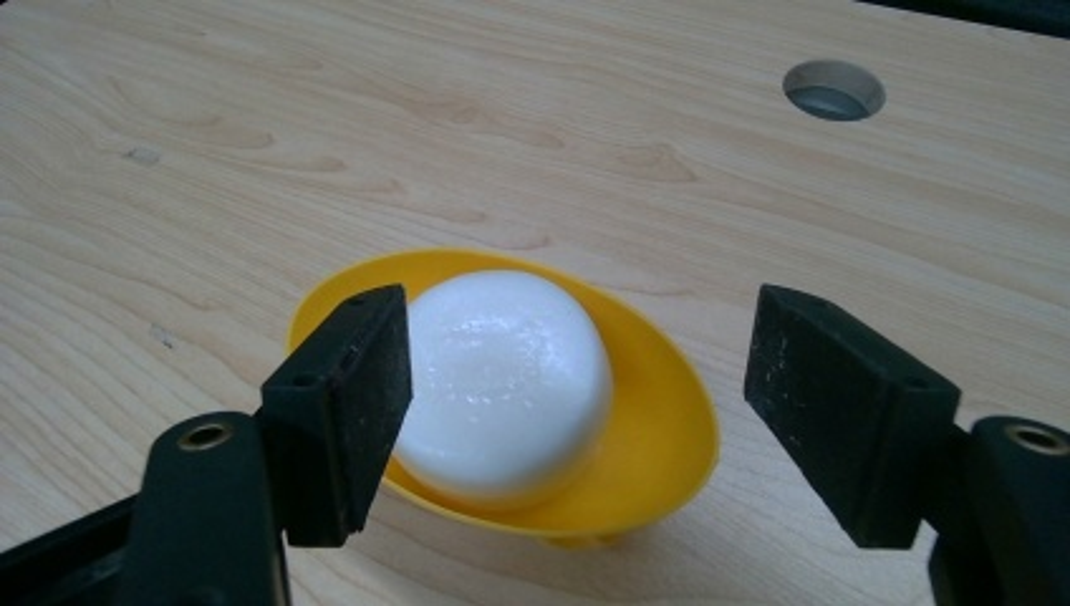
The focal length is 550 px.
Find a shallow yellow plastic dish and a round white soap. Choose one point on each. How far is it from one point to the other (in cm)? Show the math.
Shallow yellow plastic dish: pixel (647, 473), depth ≈ 14.8 cm
Round white soap: pixel (505, 415), depth ≈ 13.8 cm
Offset across the image ≈ 4.2 cm
Depth offset = 14.8 − 13.8 = 1.0 cm
Total distance = √(offset across the image² + depth offset²) = √(4.2² + 1.0²) = 4.3 cm
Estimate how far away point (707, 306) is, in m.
0.223
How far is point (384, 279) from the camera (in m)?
0.177
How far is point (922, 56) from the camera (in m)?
0.296
